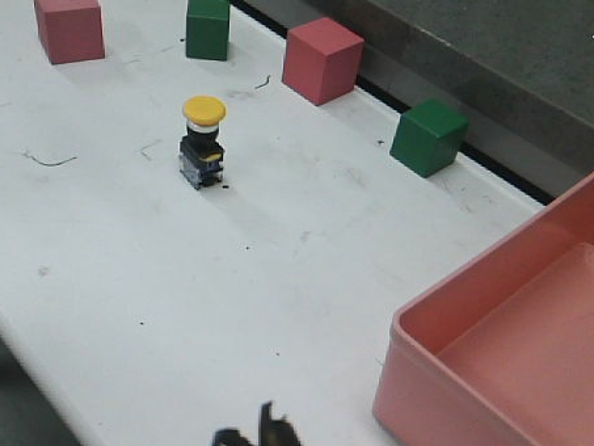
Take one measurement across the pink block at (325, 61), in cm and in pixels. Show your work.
Real span ≈ 7.9 cm
Edges: (286, 54), (357, 68)
Span in the image = √((357 − 286)² + (68 − 54)²) = 72 px
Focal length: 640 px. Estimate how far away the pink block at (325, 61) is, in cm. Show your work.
Distance = focal length × real span ÷ span in the image = 640 × 7.9 ÷ 72 = 70.2 cm
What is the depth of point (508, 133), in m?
0.629
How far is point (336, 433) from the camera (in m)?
0.456
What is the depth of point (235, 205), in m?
0.600
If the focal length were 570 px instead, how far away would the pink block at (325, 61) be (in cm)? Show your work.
Distance = focal length × real span ÷ span in the image = 570 × 7.9 ÷ 72 = 62.5 cm
